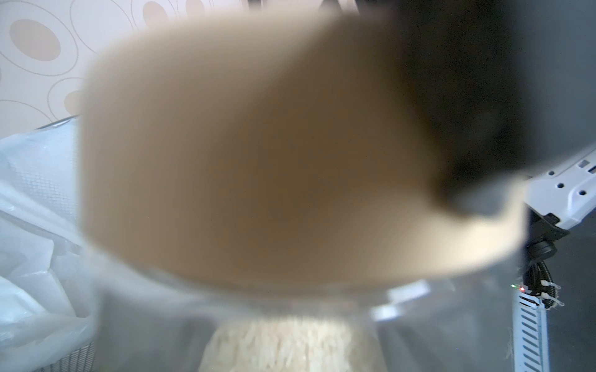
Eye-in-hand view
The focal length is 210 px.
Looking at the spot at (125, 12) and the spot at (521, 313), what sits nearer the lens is the spot at (521, 313).
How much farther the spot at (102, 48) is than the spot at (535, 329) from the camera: 130 mm.
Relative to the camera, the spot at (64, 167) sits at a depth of 236 mm.
